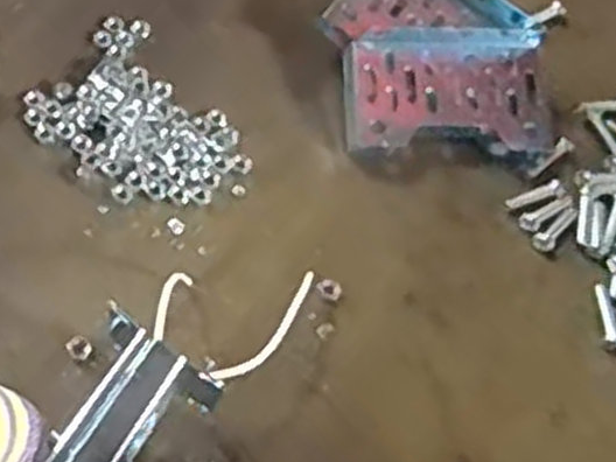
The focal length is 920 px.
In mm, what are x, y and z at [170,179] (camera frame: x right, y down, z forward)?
(-54, -20, 361)

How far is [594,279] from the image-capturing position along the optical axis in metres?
0.383

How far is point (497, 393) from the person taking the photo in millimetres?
361

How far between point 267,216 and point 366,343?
0.059 m

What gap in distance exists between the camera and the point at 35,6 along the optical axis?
0.383 metres

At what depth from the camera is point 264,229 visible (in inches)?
14.37

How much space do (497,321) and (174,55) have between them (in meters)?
0.163

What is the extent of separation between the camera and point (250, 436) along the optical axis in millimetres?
332

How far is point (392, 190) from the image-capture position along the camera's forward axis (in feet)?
1.263

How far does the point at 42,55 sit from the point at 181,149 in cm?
7.4

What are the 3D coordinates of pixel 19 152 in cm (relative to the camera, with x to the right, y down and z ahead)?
(-11.5, -3.1, 35.3)

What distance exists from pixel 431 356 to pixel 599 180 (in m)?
0.102

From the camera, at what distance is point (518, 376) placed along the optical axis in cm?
36.5

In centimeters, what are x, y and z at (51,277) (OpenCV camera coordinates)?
(-9.5, 1.8, 33.7)

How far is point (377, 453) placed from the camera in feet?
1.126

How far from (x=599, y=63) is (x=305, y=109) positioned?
5.17 inches

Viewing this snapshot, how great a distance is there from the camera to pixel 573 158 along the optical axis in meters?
0.400
